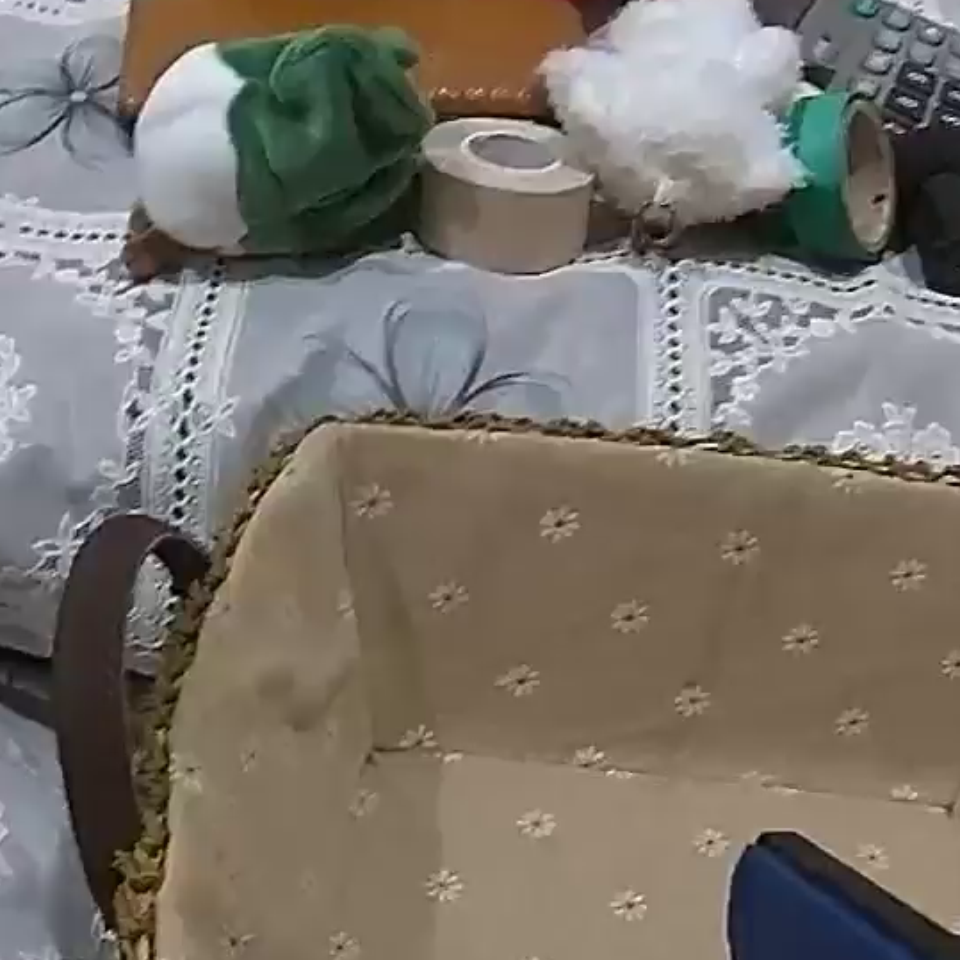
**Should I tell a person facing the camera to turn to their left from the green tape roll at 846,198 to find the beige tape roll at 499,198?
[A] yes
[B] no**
B

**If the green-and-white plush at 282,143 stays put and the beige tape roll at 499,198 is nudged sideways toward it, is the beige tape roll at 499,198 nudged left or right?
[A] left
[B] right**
A

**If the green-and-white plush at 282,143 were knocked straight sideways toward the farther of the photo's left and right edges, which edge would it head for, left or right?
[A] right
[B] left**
A

